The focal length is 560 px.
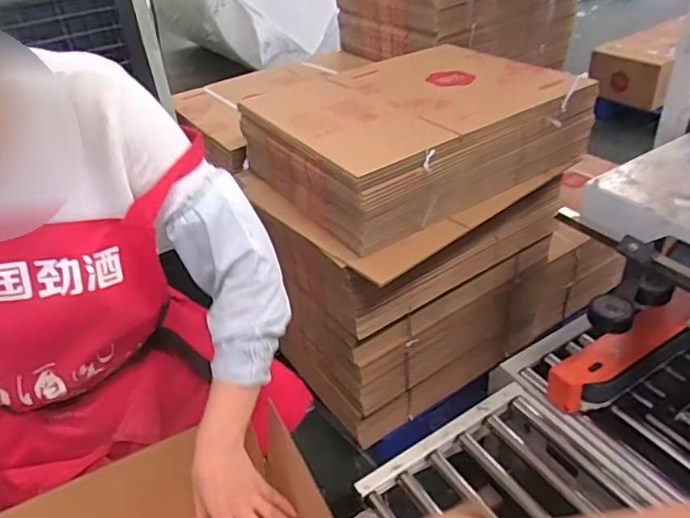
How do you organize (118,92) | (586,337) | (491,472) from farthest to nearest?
1. (586,337)
2. (491,472)
3. (118,92)

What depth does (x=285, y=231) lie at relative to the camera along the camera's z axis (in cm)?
136.9

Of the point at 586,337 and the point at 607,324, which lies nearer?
the point at 607,324

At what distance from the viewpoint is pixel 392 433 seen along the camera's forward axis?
1684 mm

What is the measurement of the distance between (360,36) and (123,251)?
1726 mm

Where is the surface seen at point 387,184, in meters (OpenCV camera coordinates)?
(0.083, -0.145, 1.097)

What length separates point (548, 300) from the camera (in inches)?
75.37

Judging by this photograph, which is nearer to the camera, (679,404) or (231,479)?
(231,479)

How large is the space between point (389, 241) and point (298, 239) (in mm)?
267

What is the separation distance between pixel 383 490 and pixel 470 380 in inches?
28.93

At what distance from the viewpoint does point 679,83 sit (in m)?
1.268

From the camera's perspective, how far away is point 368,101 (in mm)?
1413

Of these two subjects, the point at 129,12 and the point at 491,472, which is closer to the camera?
the point at 491,472

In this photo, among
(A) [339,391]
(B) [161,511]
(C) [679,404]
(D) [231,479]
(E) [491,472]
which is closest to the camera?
(D) [231,479]

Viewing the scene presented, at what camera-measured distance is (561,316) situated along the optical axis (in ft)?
6.661

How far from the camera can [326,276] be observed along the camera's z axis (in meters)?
1.301

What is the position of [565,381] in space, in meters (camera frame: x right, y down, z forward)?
(0.463, 0.257, 1.170)

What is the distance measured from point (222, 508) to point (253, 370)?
0.576ft

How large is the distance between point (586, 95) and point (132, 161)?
1.117 m

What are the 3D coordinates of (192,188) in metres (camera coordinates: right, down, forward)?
(-0.165, -0.077, 0.606)

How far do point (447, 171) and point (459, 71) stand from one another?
465 mm

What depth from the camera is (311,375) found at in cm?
172.4

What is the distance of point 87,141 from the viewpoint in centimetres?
54.4
